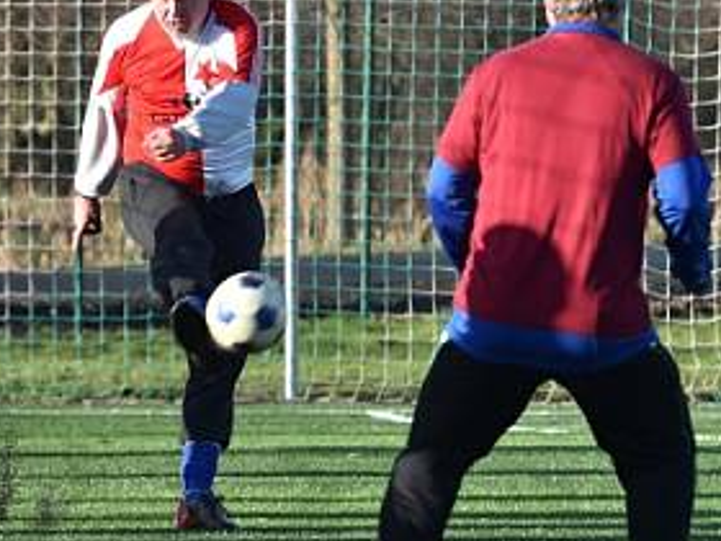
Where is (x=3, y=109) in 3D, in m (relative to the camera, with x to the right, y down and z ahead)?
(-2.36, -1.07, 38.18)

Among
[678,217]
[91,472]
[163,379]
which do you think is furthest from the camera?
[163,379]

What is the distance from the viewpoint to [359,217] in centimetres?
3703

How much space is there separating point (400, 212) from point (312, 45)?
1.53m

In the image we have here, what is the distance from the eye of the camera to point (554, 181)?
1373 cm

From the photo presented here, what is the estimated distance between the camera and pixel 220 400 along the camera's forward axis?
67.7 feet

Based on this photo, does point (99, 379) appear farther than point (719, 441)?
Yes

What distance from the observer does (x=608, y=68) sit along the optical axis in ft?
45.1

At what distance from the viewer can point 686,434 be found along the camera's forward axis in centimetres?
1418

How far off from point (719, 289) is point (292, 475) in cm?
1473

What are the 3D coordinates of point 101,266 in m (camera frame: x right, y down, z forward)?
(-1.71, -0.03, 38.18)

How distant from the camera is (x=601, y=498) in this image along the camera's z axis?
2221cm

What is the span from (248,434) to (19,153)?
33.1ft

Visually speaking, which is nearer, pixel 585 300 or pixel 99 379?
pixel 585 300

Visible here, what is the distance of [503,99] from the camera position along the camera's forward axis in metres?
13.8

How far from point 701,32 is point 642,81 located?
2396cm

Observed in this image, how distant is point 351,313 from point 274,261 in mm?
972

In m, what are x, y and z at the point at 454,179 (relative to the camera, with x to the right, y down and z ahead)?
(0.23, -0.22, 13.99)

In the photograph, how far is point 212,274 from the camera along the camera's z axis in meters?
20.7

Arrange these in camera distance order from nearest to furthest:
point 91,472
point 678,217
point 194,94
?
point 678,217 → point 194,94 → point 91,472

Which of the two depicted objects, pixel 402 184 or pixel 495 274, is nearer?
pixel 495 274

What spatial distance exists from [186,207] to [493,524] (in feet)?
5.26

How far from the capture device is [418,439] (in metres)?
14.1
